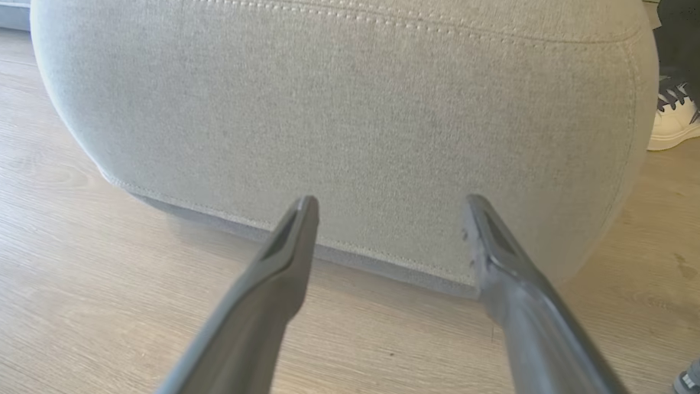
(1) Judge whether the spot at pixel (267, 162) lies more than 16 cm away from the camera. Reply YES or NO.
Solution: YES
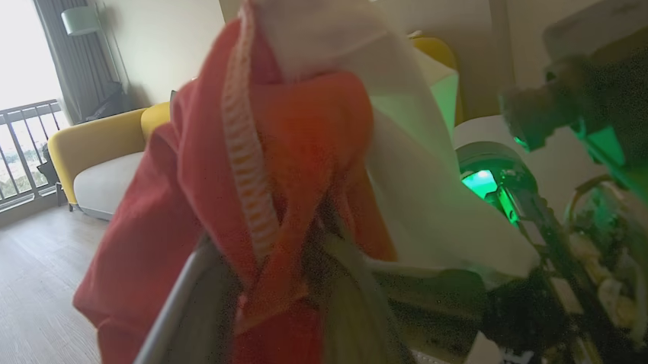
(2) Judge whether the spot at pixel (65, 268) lies more than 300 cm away from the camera. Reply YES or NO.
Solution: NO
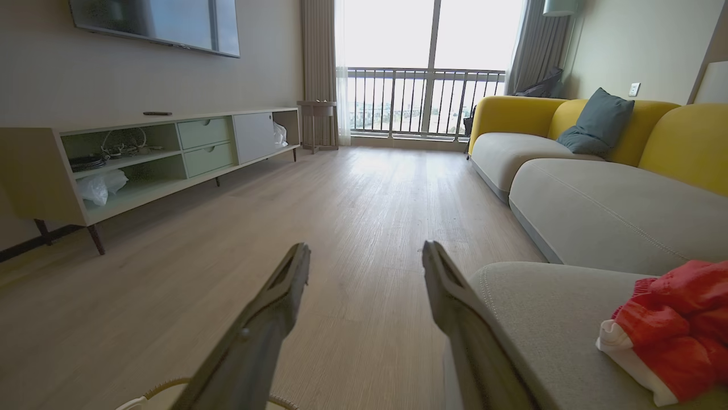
(3) Judge whether the dark teal cushion at (594, 122) lies more than 61 cm away from the camera. Reply YES or NO.
Solution: YES
